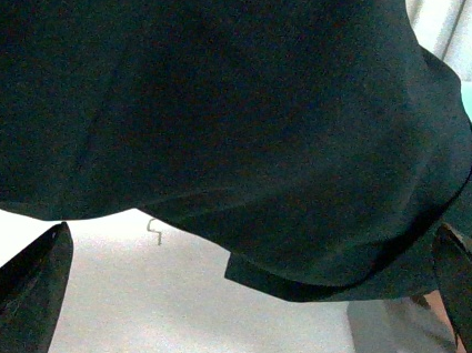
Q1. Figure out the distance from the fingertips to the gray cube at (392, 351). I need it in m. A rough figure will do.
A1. 0.24 m

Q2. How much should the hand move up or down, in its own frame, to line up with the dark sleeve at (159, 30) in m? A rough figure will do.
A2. Up 0.04 m

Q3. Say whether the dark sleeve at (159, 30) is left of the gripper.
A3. Yes

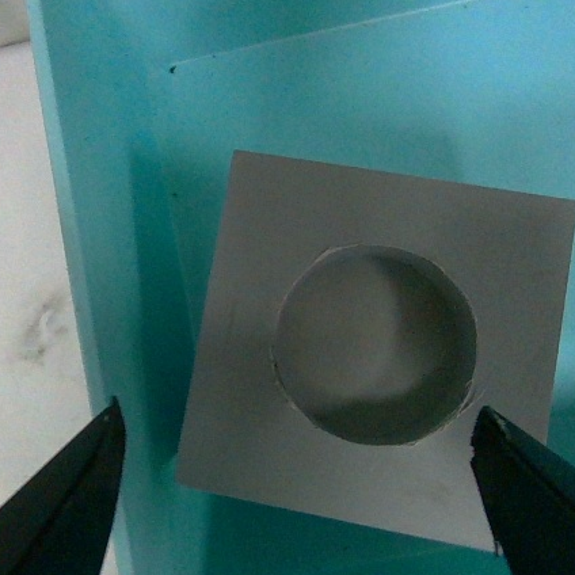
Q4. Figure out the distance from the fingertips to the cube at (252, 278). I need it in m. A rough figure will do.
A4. 0.04 m

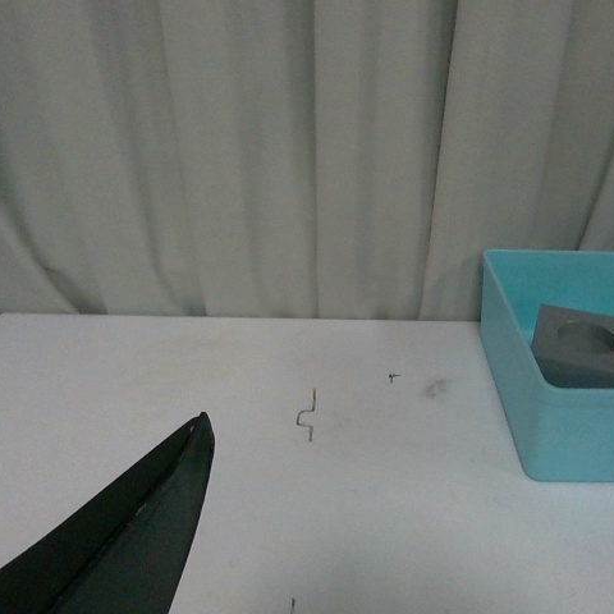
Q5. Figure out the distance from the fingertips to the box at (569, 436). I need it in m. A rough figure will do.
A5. 0.31 m

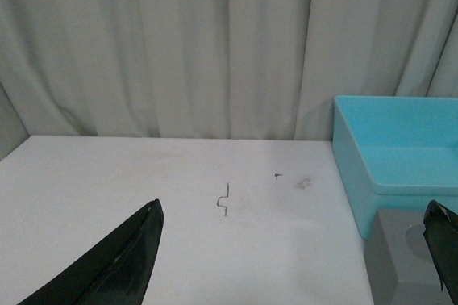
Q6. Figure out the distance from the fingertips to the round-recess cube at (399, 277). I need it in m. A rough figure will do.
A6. 0.23 m

